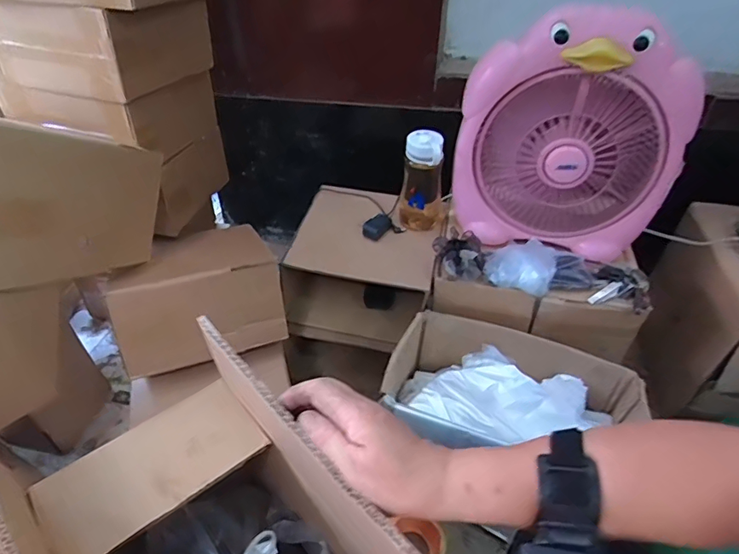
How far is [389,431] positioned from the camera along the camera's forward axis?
1.116 feet

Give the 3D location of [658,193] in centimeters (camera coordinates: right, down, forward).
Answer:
(43.0, -12.4, 74.3)

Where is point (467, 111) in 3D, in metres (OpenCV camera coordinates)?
(0.151, -0.256, 0.764)

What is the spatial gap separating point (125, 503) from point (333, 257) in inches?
19.79

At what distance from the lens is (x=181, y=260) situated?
2.643ft

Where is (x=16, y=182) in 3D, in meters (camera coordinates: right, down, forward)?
(-0.400, -0.107, 0.550)

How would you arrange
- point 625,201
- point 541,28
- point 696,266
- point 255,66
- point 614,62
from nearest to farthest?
point 614,62 → point 541,28 → point 625,201 → point 696,266 → point 255,66

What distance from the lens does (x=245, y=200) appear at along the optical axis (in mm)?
1187

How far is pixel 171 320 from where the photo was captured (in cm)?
73.6

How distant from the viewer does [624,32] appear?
0.665 meters

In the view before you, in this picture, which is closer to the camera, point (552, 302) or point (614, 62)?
point (614, 62)

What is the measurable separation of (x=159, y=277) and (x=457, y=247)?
1.496 feet

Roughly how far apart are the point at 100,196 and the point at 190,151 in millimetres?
285

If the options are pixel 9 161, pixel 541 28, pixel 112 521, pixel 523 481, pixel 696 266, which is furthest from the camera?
pixel 696 266

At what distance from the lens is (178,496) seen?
40.5 cm

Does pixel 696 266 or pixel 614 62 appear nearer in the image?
pixel 614 62

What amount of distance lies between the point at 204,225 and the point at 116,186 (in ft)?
1.419

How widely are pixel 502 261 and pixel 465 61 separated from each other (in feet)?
1.448

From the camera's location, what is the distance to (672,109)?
67.4 centimetres

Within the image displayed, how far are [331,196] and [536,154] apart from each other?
0.372 metres

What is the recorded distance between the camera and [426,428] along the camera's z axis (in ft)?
2.137

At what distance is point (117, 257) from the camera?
2.365ft
